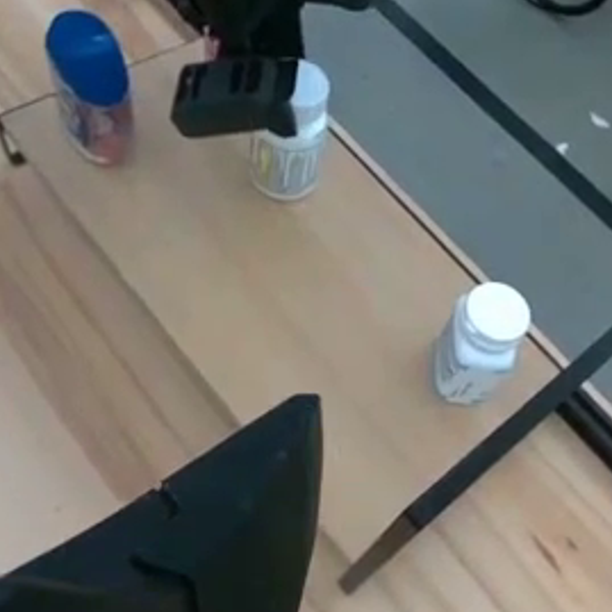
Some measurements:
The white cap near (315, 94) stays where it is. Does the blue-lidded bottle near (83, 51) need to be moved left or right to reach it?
right
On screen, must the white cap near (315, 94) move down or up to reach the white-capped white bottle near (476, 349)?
down
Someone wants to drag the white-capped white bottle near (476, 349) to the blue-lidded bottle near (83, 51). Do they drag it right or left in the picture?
left
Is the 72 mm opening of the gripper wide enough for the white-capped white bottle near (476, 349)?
yes
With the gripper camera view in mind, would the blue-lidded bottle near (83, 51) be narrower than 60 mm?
yes
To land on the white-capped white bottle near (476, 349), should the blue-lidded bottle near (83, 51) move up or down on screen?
down
